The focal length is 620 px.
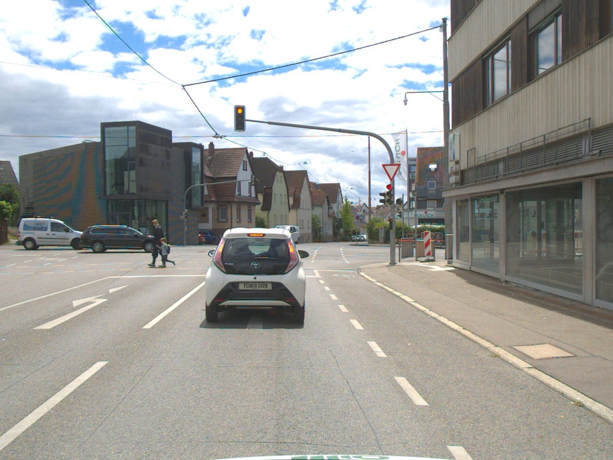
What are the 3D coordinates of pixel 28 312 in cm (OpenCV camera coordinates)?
(-508, 143, 1133)

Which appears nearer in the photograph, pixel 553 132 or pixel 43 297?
pixel 553 132

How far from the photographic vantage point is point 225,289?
9.47m

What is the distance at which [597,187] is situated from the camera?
11.2 metres

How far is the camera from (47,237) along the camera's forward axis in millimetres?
37117

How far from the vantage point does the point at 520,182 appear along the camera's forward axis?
14.2 m

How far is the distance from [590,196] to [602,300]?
5.96 feet

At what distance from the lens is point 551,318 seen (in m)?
10.1

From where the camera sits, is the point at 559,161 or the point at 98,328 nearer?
the point at 98,328

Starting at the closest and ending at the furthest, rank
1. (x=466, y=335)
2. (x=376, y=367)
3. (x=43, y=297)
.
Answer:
(x=376, y=367)
(x=466, y=335)
(x=43, y=297)

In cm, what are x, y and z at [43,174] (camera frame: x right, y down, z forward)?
(-2517, -503, 5913)

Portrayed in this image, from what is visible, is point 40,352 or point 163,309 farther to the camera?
point 163,309

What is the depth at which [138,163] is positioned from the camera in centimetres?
5117

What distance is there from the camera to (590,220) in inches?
452

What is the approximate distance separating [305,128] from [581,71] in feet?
49.1

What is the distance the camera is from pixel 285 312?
9.80 m

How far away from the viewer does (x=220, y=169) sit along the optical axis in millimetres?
73304

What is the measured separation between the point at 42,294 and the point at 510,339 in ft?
36.1

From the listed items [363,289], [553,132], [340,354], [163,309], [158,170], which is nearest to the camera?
[340,354]

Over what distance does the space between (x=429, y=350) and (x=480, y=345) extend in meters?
0.90

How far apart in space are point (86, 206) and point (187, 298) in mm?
43522

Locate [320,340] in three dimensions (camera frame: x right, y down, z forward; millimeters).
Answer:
(188, 1452, 8566)

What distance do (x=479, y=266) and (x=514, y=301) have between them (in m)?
6.42
